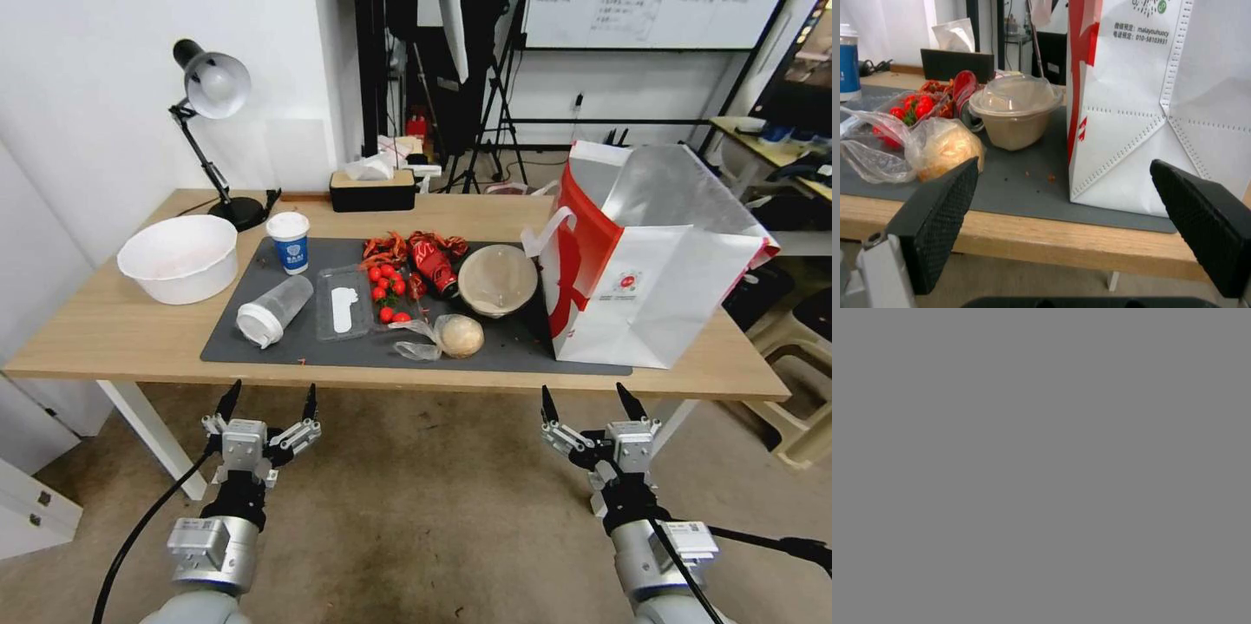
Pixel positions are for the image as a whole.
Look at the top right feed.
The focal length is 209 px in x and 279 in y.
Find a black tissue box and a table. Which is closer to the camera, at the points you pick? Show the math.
Black tissue box: at (957, 63), depth ≈ 71.6 cm
Table: at (1079, 248), depth ≈ 22.7 cm
Depths: 22.7 < 71.6
Closer to the camera: table
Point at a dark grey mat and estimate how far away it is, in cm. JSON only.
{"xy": [1024, 192], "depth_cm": 28.8}
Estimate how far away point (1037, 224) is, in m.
0.25
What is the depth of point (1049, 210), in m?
0.27
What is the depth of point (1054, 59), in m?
2.47
